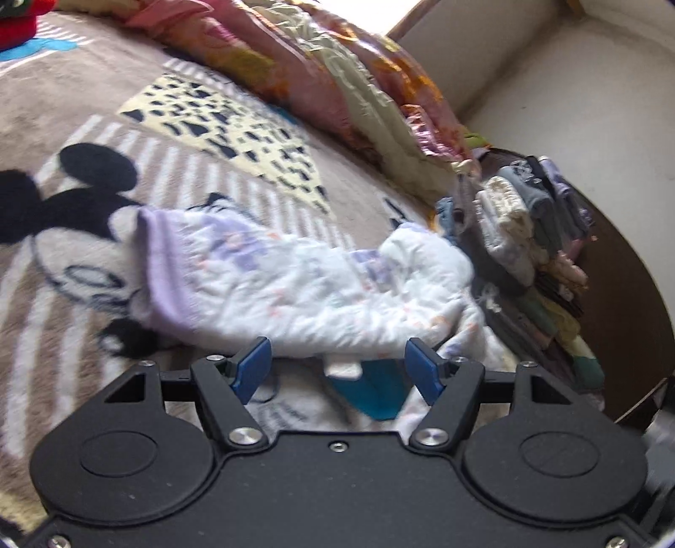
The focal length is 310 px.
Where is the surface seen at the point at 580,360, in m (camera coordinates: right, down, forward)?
(0.686, 0.249, 0.668)

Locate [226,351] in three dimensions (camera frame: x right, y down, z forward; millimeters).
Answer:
(-60, 43, 159)

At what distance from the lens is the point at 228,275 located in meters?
0.184

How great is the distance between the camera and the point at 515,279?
0.651m

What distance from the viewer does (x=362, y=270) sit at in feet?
0.986

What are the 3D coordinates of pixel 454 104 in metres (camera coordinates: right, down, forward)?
(0.785, -1.133, 1.805)

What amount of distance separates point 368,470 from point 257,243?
0.639 feet

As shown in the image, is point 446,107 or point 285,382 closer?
point 285,382

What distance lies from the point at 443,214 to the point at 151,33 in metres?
0.807

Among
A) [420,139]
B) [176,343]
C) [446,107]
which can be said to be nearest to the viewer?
[176,343]

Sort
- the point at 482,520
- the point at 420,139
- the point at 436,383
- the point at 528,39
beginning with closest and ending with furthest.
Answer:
the point at 482,520 < the point at 436,383 < the point at 420,139 < the point at 528,39

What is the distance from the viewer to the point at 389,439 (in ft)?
0.201

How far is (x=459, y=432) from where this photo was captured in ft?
0.200

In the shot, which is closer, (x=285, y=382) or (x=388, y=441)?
(x=388, y=441)

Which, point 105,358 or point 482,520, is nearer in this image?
point 482,520

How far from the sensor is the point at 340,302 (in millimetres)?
243

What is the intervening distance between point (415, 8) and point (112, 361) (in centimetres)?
199.6

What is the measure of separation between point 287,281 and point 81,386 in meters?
0.153

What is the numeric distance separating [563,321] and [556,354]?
0.135 m

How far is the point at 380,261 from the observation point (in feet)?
1.100

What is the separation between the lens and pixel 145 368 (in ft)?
0.267

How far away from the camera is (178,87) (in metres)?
0.379

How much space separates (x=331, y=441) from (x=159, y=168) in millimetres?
261
